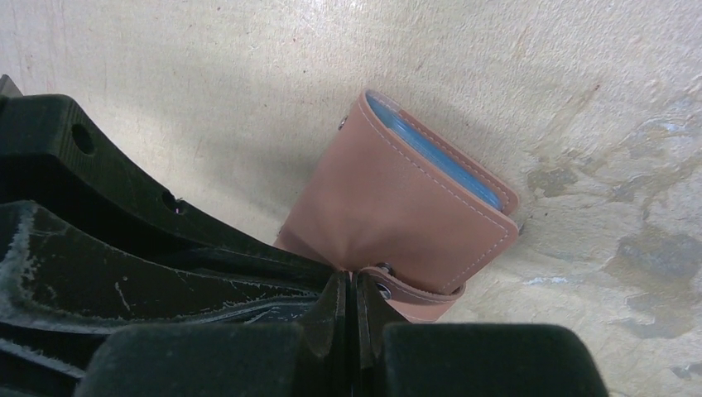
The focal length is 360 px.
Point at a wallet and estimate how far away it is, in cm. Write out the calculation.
Pixel: (401, 211)
Edge pixels: (317, 163), (488, 262)
Span in pixels = √((488 - 317)² + (262 - 163)²) = 198 px
Actual span ≈ 7.8 cm
Distance from the camera = focal length × actual span / span in pixels = 360 × 7.8 / 198 = 14.2 cm
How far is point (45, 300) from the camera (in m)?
0.06
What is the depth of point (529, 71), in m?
0.12
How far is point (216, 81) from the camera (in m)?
0.17
